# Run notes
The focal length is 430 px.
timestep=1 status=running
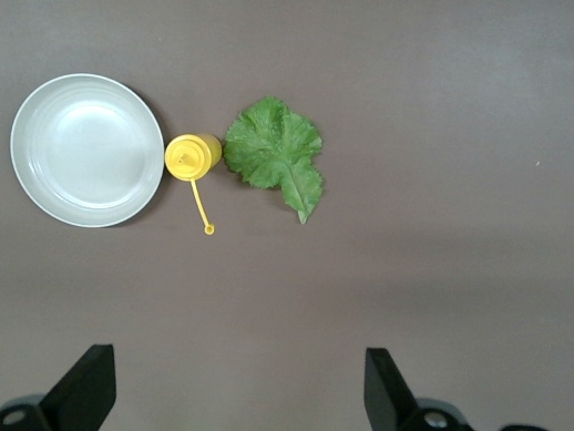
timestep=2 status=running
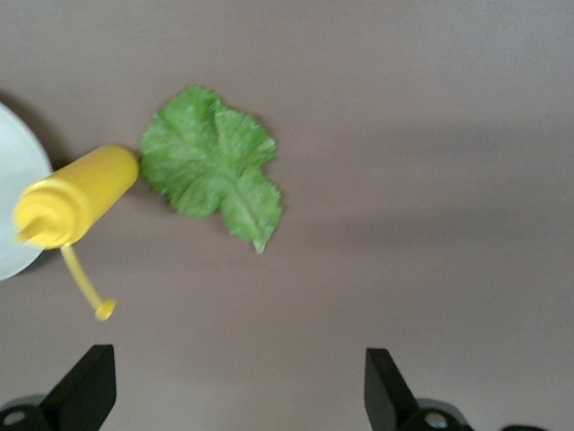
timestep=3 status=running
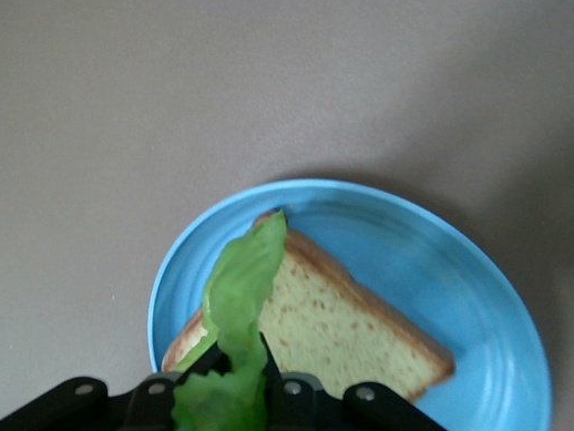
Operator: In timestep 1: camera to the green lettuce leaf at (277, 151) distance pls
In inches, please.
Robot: 22.3 inches
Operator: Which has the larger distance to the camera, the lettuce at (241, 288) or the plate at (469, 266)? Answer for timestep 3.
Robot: the plate
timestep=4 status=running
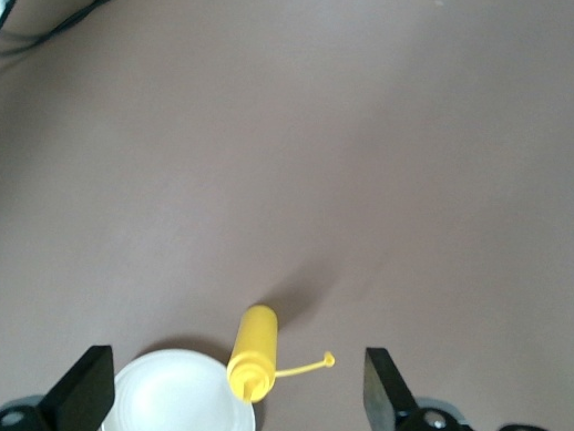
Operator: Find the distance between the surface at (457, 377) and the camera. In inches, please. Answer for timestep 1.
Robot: 26.2 inches
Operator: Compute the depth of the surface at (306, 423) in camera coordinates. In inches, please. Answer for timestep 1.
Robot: 26.4 inches
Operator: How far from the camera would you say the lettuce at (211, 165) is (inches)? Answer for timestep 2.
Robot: 15.8 inches
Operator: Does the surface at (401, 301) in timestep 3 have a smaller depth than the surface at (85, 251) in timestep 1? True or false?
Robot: true
